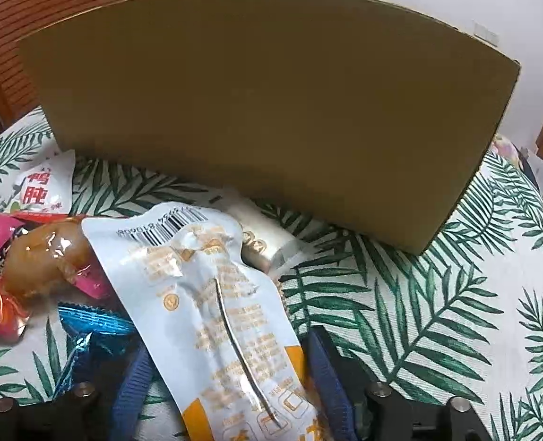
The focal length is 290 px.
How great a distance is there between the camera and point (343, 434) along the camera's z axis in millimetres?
64

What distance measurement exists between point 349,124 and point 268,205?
7.6cm

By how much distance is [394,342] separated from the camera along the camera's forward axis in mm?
124

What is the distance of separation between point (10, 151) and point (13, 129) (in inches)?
3.30

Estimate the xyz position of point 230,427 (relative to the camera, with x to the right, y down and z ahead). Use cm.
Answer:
(-1.1, 6.6, 7.5)

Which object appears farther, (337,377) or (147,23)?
(147,23)

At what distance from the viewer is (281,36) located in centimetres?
9.9

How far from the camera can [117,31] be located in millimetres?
112

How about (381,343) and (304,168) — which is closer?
(381,343)

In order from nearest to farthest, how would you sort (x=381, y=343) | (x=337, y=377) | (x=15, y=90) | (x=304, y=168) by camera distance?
(x=337, y=377) < (x=381, y=343) < (x=304, y=168) < (x=15, y=90)

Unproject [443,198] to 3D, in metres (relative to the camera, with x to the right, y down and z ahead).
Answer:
(0.084, -0.013, 0.125)

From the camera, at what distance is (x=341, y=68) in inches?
4.02

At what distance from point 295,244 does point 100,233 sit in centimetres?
9.3

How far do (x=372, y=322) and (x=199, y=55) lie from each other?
0.150 metres

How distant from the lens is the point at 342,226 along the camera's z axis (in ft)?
0.547

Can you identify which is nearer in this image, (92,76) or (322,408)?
(322,408)

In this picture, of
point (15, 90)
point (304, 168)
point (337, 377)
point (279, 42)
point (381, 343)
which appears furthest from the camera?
point (15, 90)

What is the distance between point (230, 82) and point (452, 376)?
17.9 centimetres

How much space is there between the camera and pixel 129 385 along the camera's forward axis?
7.0 cm

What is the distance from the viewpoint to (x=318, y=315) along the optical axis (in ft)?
0.431

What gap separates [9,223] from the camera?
0.124 meters

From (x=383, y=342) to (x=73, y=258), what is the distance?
0.153 metres

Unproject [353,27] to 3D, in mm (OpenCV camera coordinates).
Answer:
(32, -72, 87)
